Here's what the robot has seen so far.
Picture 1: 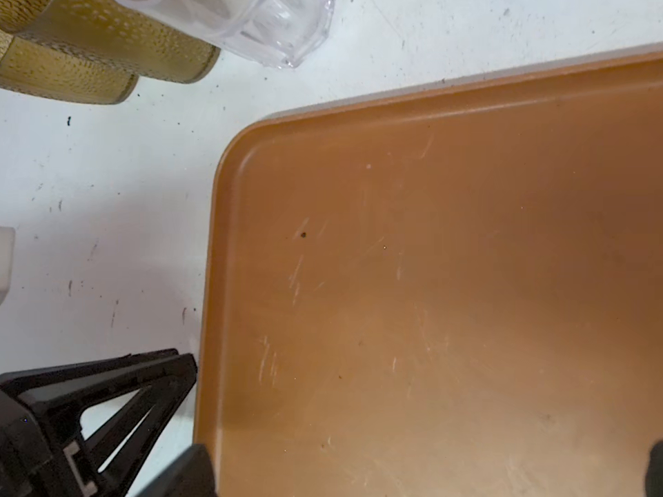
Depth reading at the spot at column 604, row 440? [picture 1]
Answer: Approximately 6.7 in
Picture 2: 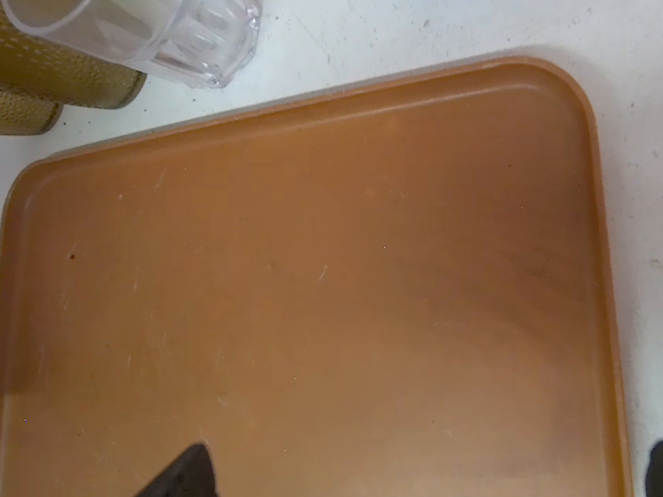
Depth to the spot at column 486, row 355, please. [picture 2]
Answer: Approximately 7.4 in
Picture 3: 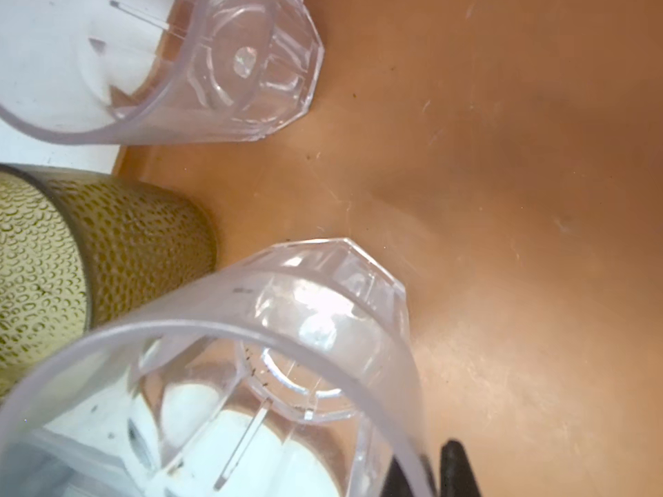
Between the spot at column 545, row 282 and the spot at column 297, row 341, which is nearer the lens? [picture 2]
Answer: The spot at column 545, row 282
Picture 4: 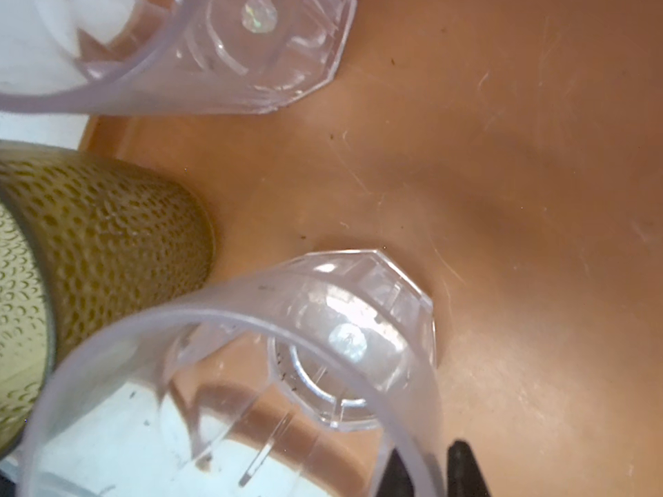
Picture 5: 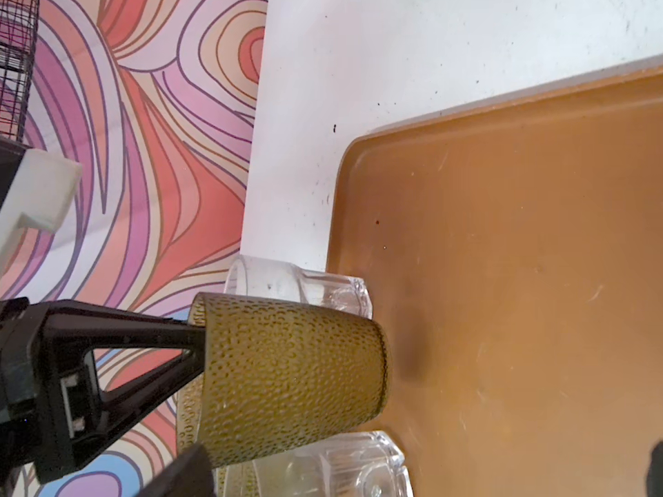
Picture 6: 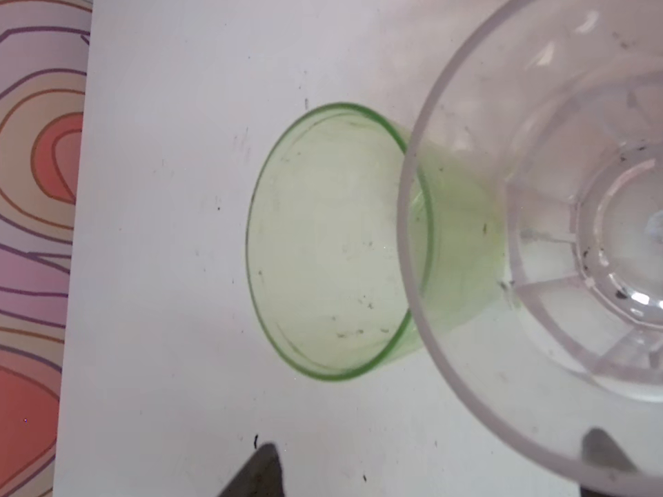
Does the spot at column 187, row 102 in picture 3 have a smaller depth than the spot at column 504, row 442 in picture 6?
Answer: Yes
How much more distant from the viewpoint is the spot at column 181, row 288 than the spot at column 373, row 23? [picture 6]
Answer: Approximately 5.1 in
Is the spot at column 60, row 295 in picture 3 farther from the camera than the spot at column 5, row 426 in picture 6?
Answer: No
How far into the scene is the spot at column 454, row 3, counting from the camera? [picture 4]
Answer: Approximately 5.7 in
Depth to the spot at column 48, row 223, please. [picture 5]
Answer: Approximately 9.2 in
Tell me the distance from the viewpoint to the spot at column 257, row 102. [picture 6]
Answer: Approximately 11.8 in
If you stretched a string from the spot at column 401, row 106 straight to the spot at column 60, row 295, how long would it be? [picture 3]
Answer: Approximately 6.3 in
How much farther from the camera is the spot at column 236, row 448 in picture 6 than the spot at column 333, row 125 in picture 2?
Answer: 2.5 in
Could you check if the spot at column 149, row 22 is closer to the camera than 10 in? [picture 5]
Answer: No
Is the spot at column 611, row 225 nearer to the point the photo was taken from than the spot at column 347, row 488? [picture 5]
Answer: Yes
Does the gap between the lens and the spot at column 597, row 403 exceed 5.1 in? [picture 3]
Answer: Yes
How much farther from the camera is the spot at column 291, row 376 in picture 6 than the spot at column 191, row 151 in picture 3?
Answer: 1.5 in
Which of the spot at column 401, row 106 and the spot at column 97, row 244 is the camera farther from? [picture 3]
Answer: The spot at column 401, row 106
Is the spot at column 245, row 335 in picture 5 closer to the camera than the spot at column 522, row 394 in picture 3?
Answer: No
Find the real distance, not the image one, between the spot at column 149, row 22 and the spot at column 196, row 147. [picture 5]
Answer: Approximately 7.1 in
